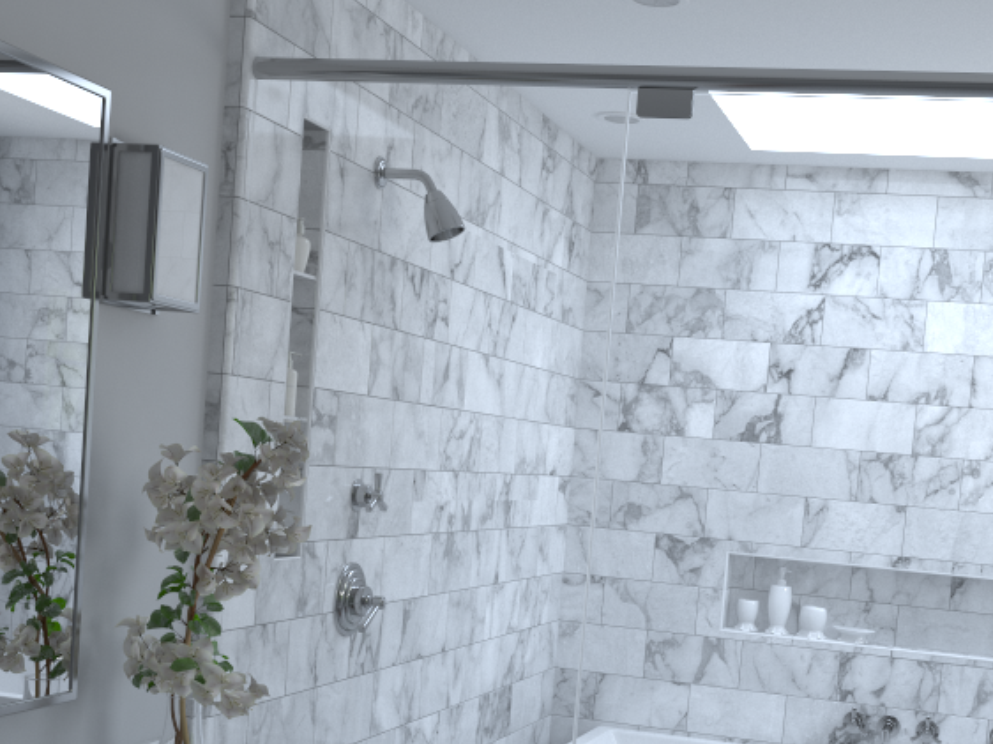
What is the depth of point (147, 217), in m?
2.570
